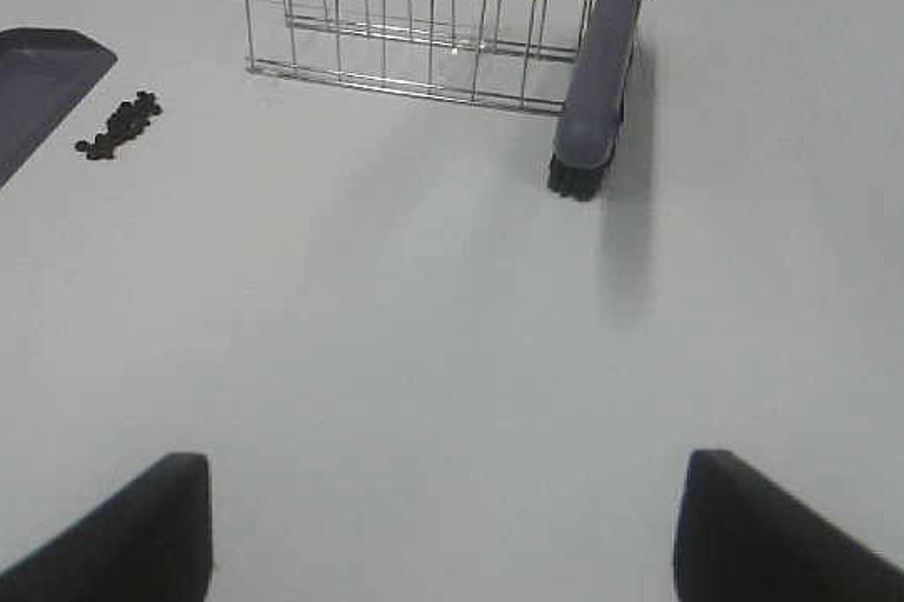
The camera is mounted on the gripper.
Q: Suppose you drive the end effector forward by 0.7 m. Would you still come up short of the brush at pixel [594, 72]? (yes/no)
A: No.
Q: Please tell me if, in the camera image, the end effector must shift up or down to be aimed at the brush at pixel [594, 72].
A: That's a move up.
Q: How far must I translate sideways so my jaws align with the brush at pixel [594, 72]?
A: I'd say 0.101 m to the right.
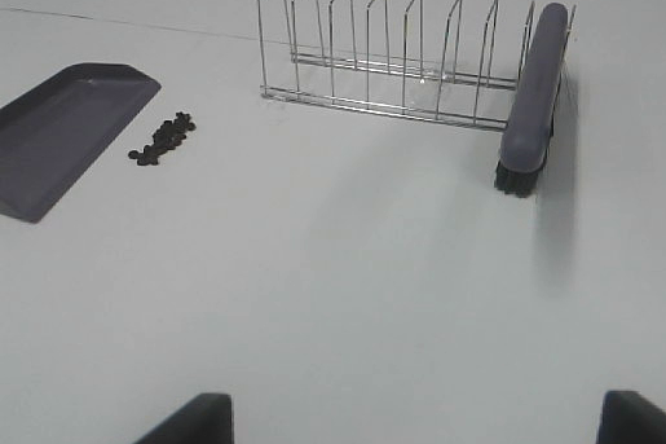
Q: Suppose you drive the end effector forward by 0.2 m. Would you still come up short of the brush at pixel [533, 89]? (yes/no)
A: Yes.
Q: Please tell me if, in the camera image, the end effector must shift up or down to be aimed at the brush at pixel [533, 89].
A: That's a move up.
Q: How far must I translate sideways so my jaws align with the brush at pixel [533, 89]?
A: I'd say 0.104 m to the right.
